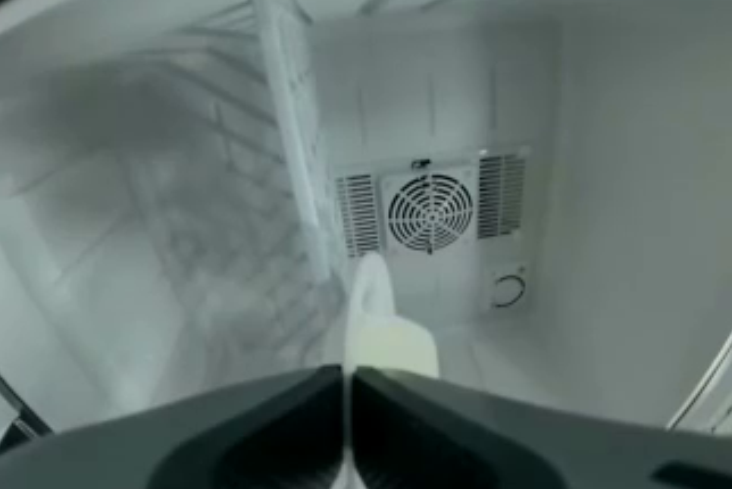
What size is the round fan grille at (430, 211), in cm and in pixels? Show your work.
Actual size ≈ 7.7 cm
Edge pixels: (401, 241), (459, 183)
Size in pixels = sqrt((459 - 401)^2 + (241 - 183)^2) = 82 px
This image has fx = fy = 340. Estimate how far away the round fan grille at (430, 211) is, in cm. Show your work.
Distance from the camera = focal length * actual size / size in pixels = 340 * 7.7 / 82 = 31.9 cm
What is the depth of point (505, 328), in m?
0.378
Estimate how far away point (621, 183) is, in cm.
22.2
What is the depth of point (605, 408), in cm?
24.4
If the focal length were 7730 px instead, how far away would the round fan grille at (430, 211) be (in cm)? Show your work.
Distance from the camera = focal length * actual size / size in pixels = 7730 * 7.7 / 82 = 725.9 cm
